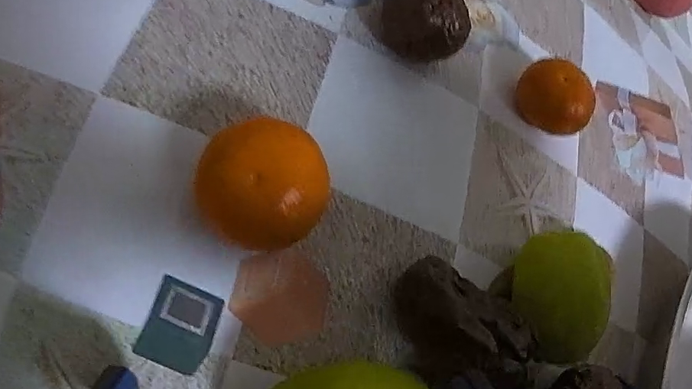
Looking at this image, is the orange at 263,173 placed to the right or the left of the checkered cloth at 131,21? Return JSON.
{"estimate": "right"}
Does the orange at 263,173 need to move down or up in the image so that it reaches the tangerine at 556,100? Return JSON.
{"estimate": "up"}
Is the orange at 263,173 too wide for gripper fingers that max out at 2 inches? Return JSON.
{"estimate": false}
